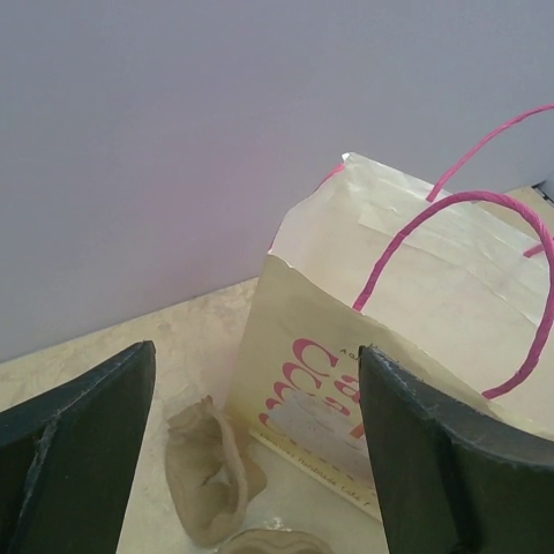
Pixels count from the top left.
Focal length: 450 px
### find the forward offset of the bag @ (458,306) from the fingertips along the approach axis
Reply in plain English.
I'd say 13.9cm.

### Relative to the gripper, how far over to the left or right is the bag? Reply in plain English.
15.1cm to the right, roughly.

